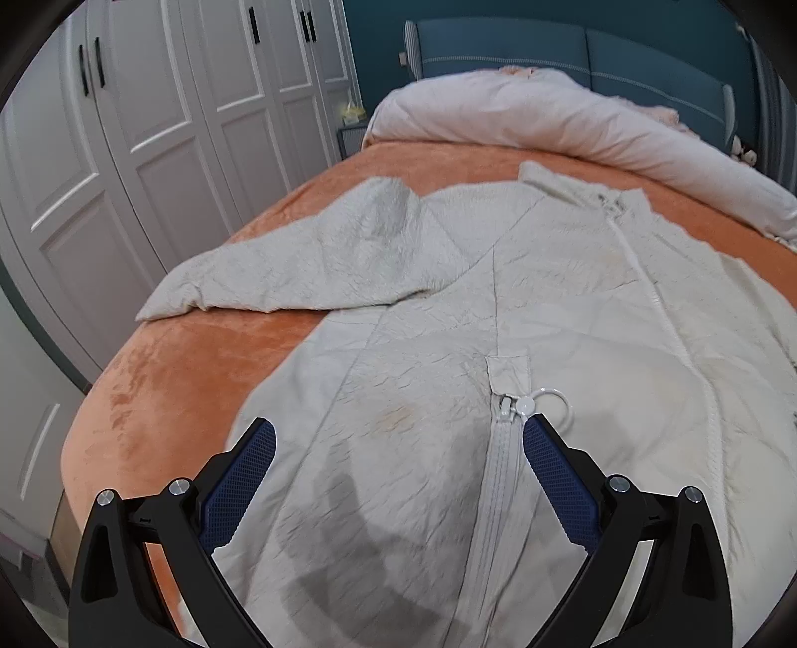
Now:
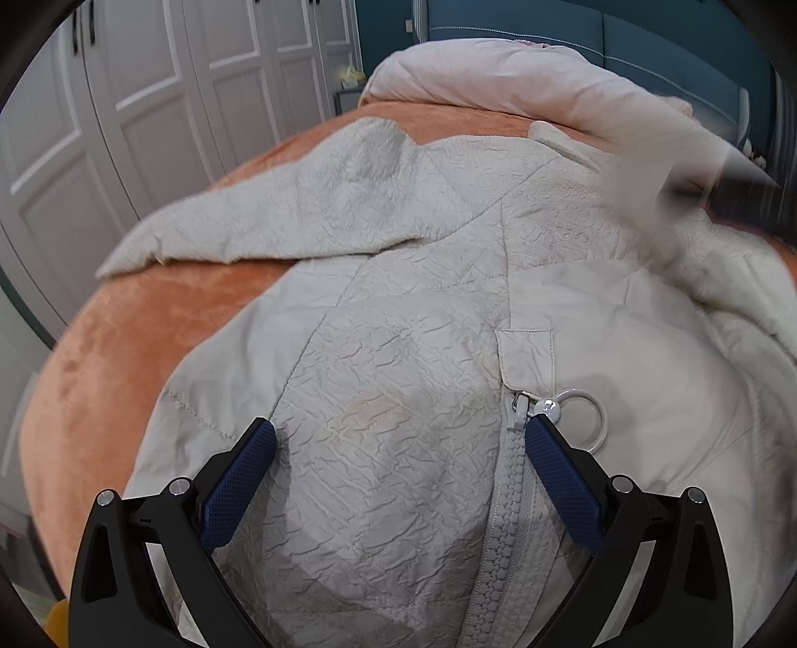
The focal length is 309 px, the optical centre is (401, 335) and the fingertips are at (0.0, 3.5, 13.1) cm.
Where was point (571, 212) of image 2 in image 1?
[552, 254]
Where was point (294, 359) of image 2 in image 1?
[337, 387]
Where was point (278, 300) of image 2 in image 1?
[318, 344]
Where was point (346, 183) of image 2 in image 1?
[363, 242]
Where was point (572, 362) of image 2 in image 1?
[545, 375]
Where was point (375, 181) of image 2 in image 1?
[387, 238]
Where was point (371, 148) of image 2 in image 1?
[381, 208]
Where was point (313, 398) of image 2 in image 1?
[354, 412]
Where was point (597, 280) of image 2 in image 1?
[568, 315]
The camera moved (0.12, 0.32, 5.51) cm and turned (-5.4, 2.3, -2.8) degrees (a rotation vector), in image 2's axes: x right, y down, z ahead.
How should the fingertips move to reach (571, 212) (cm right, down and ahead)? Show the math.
Match in image 1: (552, 254)
Lens distortion: too large to triangulate
Estimated depth ≈ 21.1 cm
Right of the camera ≈ 13.9 cm
Down from the camera ≈ -10.1 cm
Offset = (right, down, depth) - fingertips = (13.9, -10.1, 21.1) - (0.0, 3.5, 13.1) = (13.9, -13.6, 8.0) cm
Would the fingertips close on that exact spot? no
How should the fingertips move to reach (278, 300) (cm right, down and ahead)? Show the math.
Match in image 1: (318, 344)
Lens distortion: too large to triangulate
Estimated depth ≈ 17.2 cm
Right of the camera ≈ -7.3 cm
Down from the camera ≈ -2.1 cm
Offset = (right, down, depth) - fingertips = (-7.3, -2.1, 17.2) - (0.0, 3.5, 13.1) = (-7.3, -5.6, 4.1) cm
Would the fingertips close on that exact spot? no
